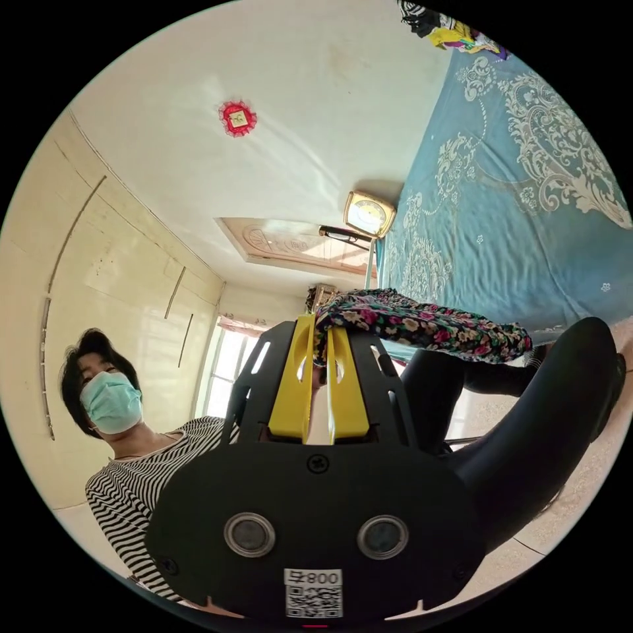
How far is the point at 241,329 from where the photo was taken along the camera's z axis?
129.80 inches

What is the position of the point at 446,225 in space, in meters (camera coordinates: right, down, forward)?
(0.412, -0.316, 0.460)

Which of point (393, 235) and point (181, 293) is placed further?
point (181, 293)

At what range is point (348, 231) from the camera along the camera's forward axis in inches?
58.47

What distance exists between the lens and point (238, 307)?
11.083 feet

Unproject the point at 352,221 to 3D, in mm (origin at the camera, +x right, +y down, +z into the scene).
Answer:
(263, -784, 1269)

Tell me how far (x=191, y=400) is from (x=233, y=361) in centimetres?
123.0

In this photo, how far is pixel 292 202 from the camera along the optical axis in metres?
1.271

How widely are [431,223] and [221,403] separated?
4.262m

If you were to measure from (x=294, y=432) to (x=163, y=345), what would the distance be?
3.189 metres

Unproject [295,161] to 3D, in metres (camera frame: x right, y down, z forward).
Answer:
(-0.138, -1.020, 0.889)

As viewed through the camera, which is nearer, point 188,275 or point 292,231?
point 292,231

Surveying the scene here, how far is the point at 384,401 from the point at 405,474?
3.1cm

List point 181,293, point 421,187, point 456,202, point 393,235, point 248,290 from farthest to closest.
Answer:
point 248,290 > point 181,293 > point 393,235 > point 421,187 > point 456,202

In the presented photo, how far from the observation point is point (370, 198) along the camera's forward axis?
1004 millimetres

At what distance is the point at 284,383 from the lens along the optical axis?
7.6 centimetres

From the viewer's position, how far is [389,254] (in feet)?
3.624

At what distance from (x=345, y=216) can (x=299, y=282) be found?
5.316 ft

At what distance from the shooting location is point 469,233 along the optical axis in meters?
0.338

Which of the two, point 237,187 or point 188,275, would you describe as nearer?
point 237,187

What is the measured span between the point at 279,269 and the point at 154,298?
5.941ft

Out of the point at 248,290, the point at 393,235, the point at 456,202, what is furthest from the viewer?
the point at 248,290

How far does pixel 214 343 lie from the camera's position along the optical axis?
3.419 metres
